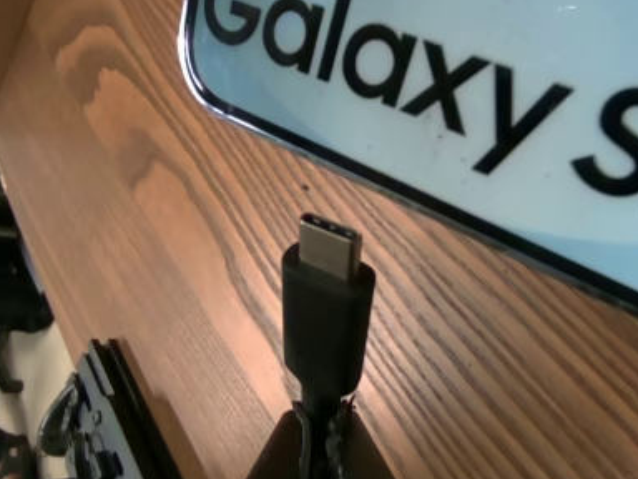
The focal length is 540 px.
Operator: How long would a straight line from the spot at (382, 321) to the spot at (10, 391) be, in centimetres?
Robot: 244.2 centimetres
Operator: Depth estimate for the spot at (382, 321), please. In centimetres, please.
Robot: 24.6 centimetres
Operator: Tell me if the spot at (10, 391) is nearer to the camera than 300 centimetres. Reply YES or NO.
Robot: YES
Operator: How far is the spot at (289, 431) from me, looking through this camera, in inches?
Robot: 3.2 inches
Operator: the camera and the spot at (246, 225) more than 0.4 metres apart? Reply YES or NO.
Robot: NO
